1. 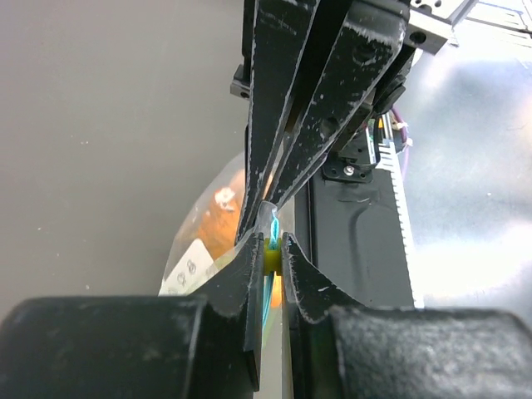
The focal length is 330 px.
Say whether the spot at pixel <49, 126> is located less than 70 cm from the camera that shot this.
yes
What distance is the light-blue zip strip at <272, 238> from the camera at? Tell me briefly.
Roughly 13.9 cm.
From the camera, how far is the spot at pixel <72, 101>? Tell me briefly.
Approximately 39.5 cm.
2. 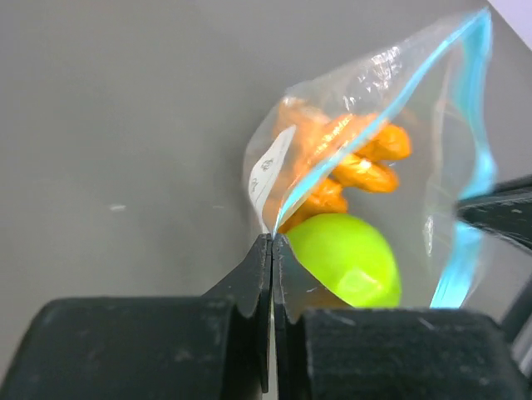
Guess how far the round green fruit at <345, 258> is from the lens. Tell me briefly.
18.0 cm.
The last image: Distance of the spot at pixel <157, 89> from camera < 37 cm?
yes
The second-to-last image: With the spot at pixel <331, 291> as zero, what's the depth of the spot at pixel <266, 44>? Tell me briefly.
The spot at pixel <266, 44> sits 3.9 cm further back.
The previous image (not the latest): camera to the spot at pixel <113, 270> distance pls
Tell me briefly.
32.1 cm from the camera.
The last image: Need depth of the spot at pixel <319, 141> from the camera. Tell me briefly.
18.9 cm, roughly.
